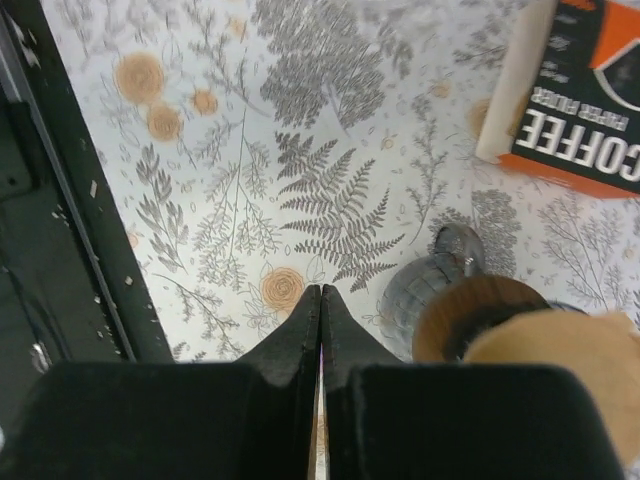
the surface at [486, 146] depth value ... 33.2 cm
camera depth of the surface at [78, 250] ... 33.6 cm
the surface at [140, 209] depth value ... 33.6 cm
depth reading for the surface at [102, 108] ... 32.4 cm
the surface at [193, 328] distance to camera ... 35.2 cm
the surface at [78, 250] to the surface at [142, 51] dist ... 17.7 cm
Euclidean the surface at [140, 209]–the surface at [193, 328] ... 11.5 cm
